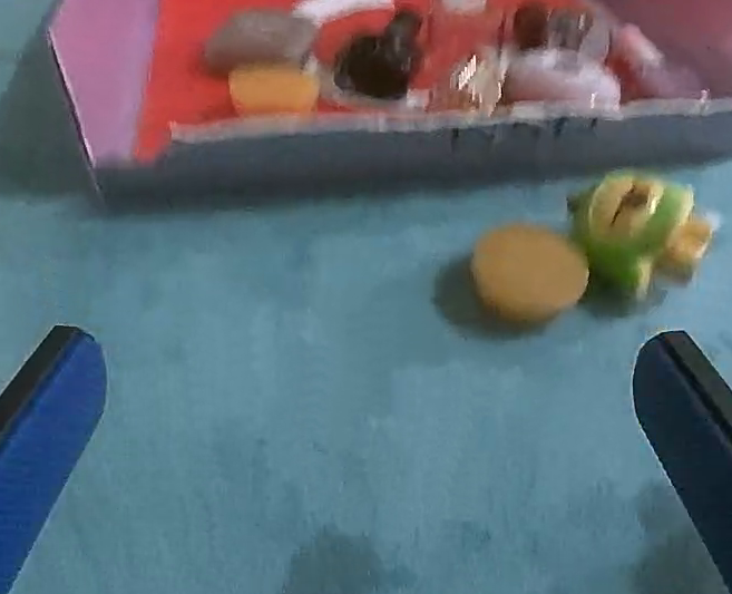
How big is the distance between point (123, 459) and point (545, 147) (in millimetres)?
180

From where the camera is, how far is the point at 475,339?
0.211m

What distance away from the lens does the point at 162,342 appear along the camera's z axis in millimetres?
201

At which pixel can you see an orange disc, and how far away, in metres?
[530, 273], 0.209 metres

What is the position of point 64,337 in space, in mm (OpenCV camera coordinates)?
(-50, 8, 107)

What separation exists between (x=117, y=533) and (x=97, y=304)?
0.078 meters

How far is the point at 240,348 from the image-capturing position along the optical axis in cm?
20.2

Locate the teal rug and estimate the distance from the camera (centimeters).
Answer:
[260, 327], 20.9 centimeters

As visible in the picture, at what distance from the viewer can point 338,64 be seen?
0.288m

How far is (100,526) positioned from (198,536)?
0.082 feet

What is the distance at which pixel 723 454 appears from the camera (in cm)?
8.3

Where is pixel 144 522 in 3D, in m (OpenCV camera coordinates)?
(-0.055, 0.059, 0.162)

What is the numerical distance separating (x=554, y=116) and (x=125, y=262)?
0.156m

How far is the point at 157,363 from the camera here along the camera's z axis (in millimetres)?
196

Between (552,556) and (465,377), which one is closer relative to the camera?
(552,556)

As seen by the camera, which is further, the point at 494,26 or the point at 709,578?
the point at 494,26

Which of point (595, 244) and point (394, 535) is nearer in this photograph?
point (394, 535)

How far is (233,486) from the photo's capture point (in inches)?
6.76

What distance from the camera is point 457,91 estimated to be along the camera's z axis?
261mm
